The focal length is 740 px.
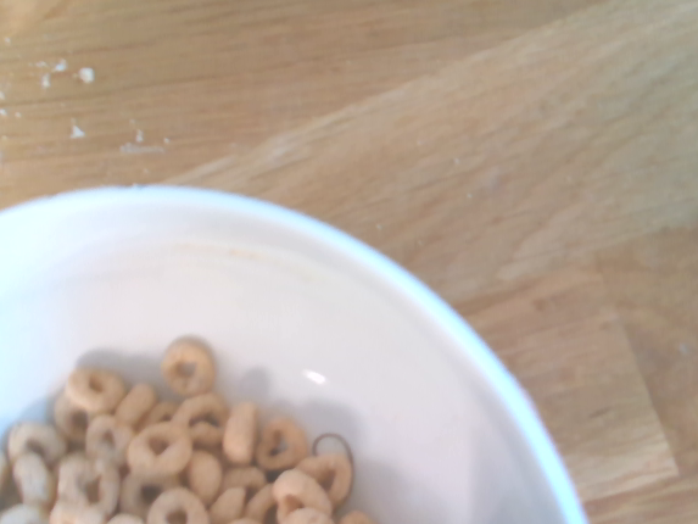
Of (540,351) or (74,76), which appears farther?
(74,76)

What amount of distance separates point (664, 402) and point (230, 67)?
124 mm

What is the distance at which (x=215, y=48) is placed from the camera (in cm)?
17.9

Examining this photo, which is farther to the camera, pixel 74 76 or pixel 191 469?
pixel 74 76

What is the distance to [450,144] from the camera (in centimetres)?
16.8

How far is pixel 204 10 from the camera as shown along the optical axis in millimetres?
180

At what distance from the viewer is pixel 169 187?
180 mm

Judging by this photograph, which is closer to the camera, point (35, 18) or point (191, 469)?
point (191, 469)

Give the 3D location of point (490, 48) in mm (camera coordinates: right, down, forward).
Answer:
(32, -48, 166)

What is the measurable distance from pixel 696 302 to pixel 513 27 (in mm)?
71

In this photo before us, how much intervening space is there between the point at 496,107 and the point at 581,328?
5.2 centimetres

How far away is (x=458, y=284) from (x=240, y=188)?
0.057 meters

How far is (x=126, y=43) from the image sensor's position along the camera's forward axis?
18.4 cm

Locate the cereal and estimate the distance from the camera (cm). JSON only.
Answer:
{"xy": [185, 460], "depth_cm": 15.4}

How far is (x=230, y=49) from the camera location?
178mm

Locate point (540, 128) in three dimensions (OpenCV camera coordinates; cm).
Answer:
(4.2, -3.0, 16.4)

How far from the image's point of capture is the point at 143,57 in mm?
183

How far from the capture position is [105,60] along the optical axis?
7.27 inches
